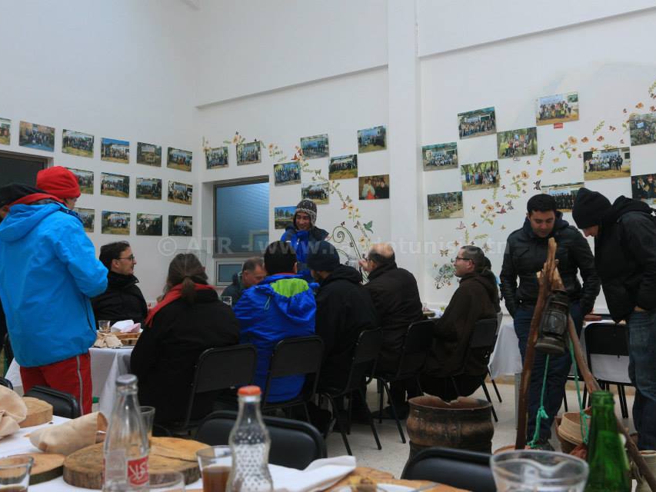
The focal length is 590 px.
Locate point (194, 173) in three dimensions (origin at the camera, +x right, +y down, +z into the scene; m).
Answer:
(-1.91, -1.04, 8.51)

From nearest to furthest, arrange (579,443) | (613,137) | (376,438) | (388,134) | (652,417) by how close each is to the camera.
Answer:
(579,443) → (652,417) → (376,438) → (613,137) → (388,134)

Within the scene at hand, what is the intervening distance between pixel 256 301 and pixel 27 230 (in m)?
1.23

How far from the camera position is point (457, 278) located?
20.9 feet

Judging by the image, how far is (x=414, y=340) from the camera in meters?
4.06

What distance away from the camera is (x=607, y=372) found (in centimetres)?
377

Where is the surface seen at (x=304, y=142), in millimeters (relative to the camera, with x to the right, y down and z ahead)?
(-297, -1332, 7609)

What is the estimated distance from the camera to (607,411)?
0.95 metres

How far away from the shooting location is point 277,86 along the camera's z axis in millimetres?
7816

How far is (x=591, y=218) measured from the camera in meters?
3.12

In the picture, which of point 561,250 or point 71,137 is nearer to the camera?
point 561,250

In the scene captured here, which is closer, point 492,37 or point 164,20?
point 492,37

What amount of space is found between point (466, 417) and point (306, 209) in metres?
3.23

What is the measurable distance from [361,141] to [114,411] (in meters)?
6.36

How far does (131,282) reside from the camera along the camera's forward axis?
4409 mm

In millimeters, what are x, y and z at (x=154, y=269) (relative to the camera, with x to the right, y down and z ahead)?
(-2280, 309, 7808)

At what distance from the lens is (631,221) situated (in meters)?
2.99

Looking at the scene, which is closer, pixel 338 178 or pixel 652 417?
pixel 652 417

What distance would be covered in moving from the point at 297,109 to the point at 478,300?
435 cm

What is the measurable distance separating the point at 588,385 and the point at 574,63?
17.5 feet

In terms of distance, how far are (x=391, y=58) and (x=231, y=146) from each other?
2685 millimetres

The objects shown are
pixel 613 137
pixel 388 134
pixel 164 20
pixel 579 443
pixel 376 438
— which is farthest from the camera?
pixel 164 20

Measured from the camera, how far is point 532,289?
3.57m
